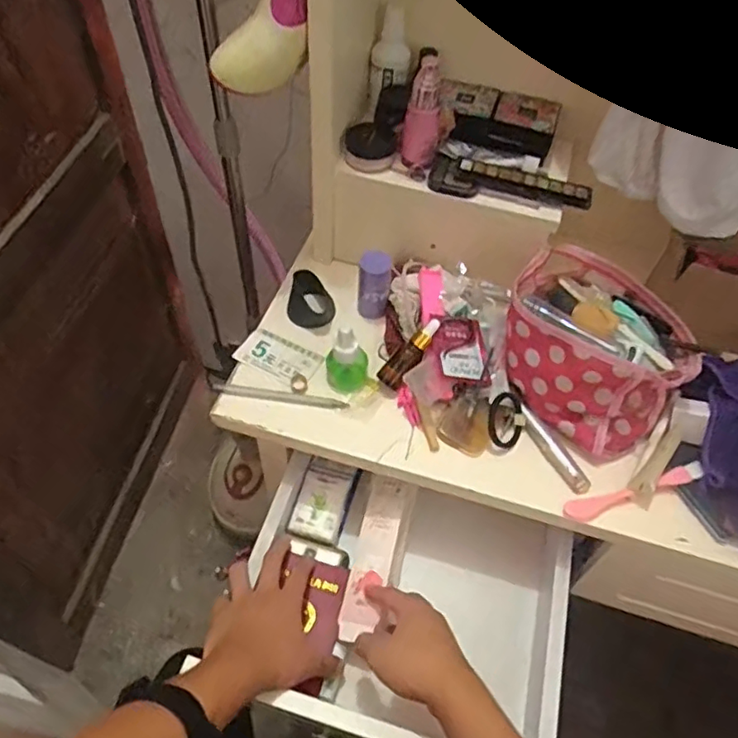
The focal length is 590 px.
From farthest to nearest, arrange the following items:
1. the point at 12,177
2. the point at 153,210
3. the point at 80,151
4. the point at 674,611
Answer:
the point at 153,210, the point at 80,151, the point at 12,177, the point at 674,611

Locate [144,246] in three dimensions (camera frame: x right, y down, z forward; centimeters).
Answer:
(-41.1, -22.3, 108.5)

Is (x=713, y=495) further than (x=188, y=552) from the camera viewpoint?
No

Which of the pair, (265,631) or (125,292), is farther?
(125,292)

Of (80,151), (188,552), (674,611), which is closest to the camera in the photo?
(674,611)

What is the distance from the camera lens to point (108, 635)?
1.143 metres

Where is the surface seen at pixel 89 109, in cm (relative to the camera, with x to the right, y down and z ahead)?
(-40.1, -37.2, 85.2)

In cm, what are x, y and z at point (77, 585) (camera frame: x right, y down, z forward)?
(-53.5, 39.7, 109.0)

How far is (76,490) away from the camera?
1.024 metres

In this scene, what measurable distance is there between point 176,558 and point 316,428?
769mm

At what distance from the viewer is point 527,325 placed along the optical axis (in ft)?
1.857

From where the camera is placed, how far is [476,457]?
58.8cm

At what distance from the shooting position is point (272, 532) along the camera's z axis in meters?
0.621

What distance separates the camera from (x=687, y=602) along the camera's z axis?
0.634 m

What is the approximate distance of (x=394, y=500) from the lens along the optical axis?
2.147ft

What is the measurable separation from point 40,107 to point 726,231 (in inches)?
32.68

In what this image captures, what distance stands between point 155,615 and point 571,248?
3.427ft

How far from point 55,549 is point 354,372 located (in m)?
0.736

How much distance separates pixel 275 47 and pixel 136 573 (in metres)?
1.053

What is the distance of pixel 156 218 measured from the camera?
1082 mm

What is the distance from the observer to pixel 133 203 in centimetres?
102.7

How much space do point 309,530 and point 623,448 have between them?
0.341m

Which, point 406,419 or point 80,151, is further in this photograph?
point 80,151
